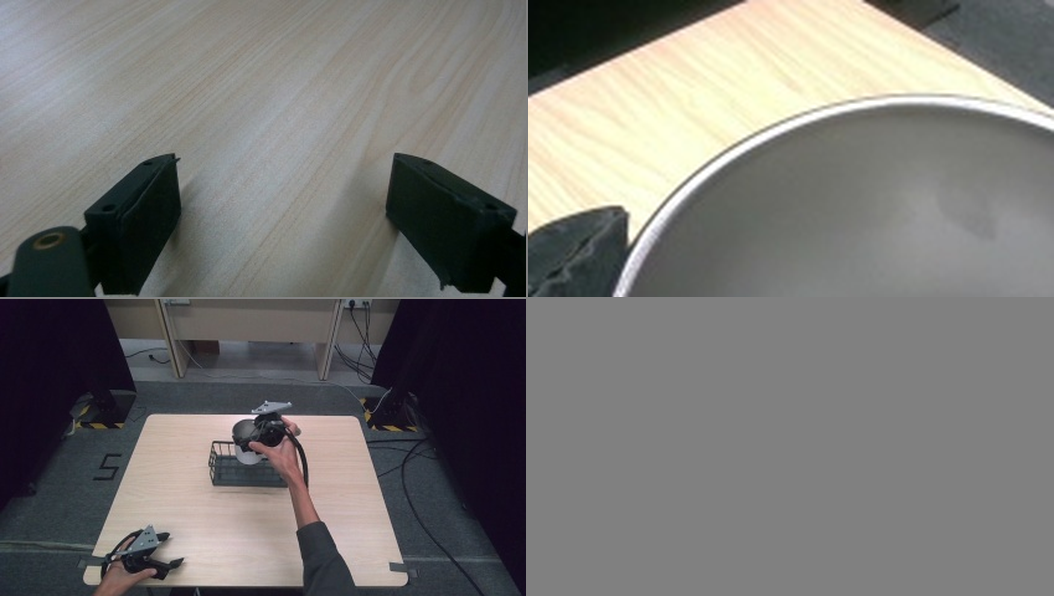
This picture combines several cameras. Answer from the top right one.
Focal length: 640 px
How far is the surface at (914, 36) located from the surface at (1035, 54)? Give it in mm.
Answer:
1124 mm
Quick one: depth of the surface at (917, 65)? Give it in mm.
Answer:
467 mm
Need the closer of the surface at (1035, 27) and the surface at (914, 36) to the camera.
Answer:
the surface at (914, 36)
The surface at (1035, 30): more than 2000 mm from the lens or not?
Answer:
no
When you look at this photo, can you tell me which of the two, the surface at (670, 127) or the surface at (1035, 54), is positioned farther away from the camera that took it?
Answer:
the surface at (1035, 54)
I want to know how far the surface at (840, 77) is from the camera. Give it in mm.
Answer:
462 mm
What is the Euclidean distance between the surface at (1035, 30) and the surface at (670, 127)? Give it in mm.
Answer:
1355 mm
